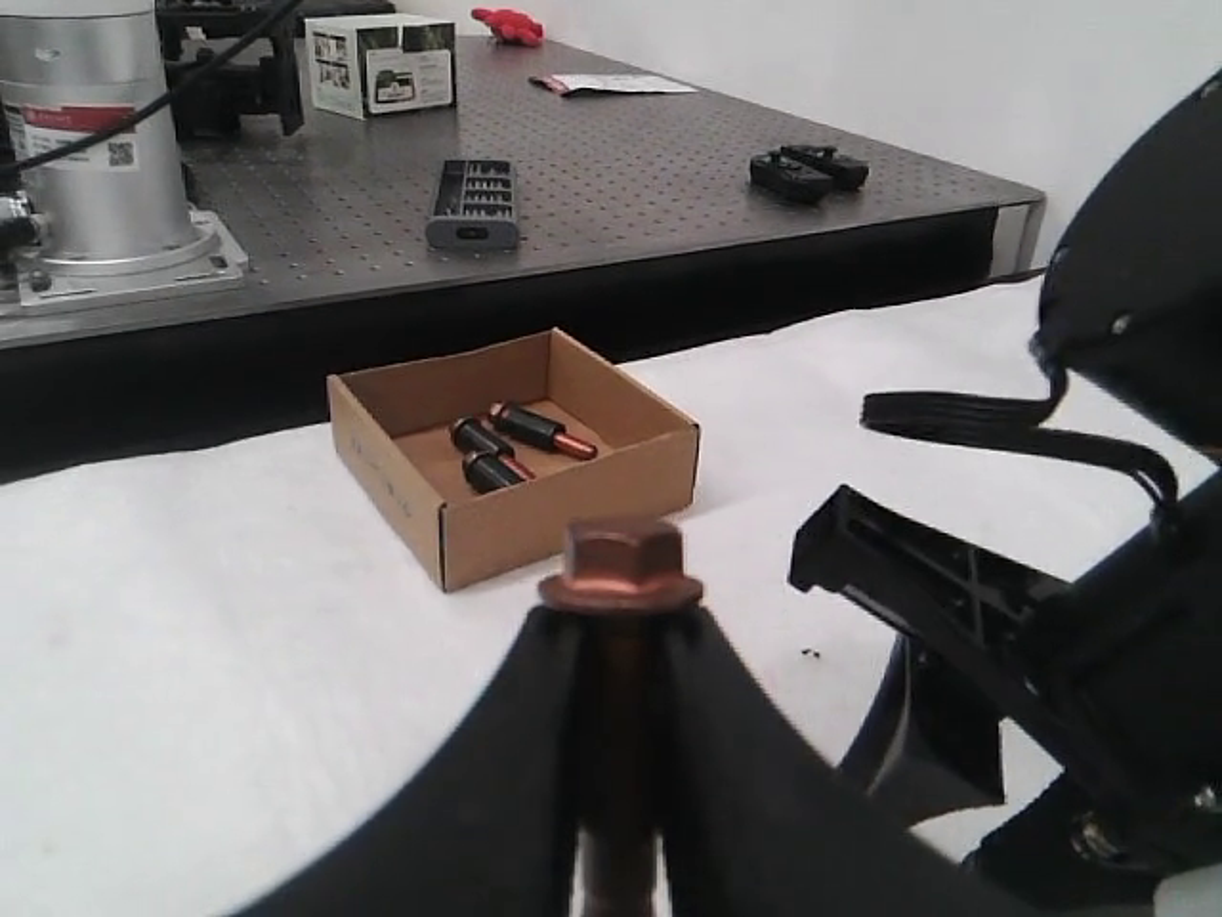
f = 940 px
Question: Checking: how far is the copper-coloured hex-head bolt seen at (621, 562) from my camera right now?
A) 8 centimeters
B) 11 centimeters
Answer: B

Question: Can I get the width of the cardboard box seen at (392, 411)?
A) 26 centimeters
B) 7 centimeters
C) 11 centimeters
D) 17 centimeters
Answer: D

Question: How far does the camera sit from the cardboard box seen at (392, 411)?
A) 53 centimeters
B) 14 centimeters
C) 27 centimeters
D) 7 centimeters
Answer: A

